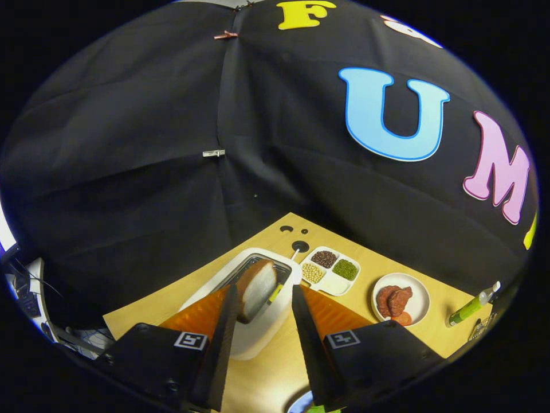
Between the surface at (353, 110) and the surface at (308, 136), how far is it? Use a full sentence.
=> The surface at (308, 136) and the surface at (353, 110) are 197 mm apart.
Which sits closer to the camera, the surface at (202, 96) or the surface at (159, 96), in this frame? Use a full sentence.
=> Of the surface at (202, 96) and the surface at (159, 96), the lower depth value goes to the surface at (159, 96).
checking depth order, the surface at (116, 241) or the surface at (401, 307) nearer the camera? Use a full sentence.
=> In the depth comparison of the surface at (116, 241) and the surface at (401, 307), the closer one is the surface at (401, 307).
